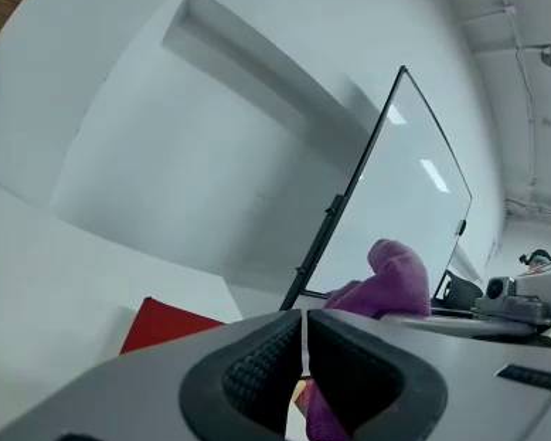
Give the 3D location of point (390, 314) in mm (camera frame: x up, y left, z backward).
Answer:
(-61, -71, -119)

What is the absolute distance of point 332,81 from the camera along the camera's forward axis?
65.6 cm

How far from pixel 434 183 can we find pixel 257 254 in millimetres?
889

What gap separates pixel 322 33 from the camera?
1.927 feet

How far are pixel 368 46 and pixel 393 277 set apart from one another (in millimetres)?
1000

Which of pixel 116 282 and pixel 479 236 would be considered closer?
pixel 116 282

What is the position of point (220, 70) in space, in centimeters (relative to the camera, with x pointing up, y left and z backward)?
(51.2, 20.2, -63.5)

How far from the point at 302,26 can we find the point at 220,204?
69.0 cm

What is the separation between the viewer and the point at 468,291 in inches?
28.95

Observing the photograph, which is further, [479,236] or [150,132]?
[479,236]

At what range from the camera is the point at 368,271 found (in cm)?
76.5

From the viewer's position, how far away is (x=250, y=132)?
2.440 ft

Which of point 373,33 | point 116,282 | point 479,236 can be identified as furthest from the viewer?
point 479,236

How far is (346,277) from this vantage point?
0.709 meters

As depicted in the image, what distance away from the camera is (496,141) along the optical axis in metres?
1.792

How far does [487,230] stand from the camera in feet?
7.530

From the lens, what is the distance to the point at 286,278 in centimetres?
98.8

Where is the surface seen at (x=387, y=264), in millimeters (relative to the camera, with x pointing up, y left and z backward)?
(-31, -75, -133)

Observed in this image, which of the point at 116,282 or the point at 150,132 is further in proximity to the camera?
the point at 150,132

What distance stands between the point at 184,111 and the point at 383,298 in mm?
752

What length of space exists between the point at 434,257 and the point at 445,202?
33.0 cm

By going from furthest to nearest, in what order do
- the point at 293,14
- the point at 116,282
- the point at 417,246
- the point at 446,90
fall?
the point at 446,90, the point at 417,246, the point at 293,14, the point at 116,282

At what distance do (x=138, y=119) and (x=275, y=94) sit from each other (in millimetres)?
489
